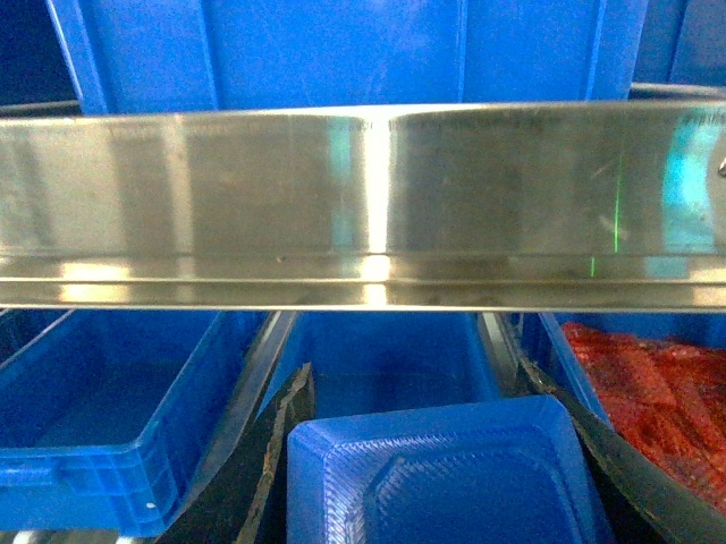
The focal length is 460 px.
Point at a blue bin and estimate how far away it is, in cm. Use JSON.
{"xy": [140, 56], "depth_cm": 22.7}
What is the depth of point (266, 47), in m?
0.222
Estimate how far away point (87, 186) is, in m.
0.218
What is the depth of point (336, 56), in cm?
22.1
